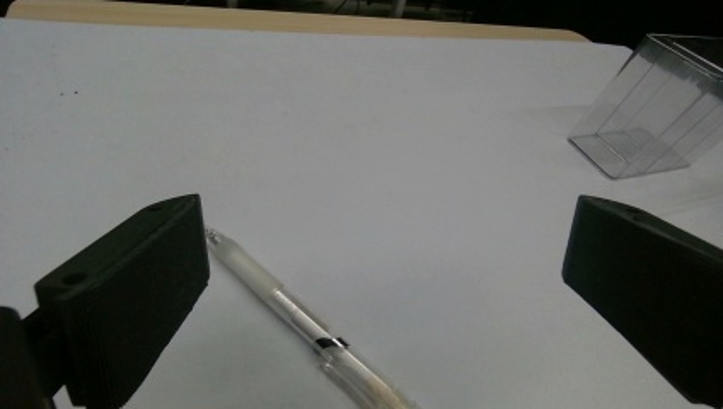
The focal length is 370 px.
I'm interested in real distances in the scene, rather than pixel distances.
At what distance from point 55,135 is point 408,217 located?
0.22 meters

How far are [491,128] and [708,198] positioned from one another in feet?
0.70

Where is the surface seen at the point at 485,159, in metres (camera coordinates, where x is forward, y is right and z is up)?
(0.299, 0.100, 0.037)

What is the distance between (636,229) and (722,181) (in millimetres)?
423

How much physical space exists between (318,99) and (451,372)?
22.5cm

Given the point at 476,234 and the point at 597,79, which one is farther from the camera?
the point at 597,79

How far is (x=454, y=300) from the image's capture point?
20.4 cm

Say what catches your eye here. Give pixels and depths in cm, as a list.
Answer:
- pen (294,311): 17.2 cm
- organizer (652,109): 28.2 cm

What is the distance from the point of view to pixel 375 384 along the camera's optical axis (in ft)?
0.53

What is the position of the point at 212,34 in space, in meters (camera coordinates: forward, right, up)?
(0.341, -0.138, 0.157)

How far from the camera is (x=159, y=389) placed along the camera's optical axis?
14.8cm

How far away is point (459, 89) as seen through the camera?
368mm

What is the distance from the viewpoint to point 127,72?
0.28 m

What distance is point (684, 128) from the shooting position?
11.29 inches

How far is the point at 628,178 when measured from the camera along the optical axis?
32.9 cm

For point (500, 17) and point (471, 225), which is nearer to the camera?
point (471, 225)

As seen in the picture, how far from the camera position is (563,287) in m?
0.23

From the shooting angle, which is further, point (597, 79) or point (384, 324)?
point (597, 79)
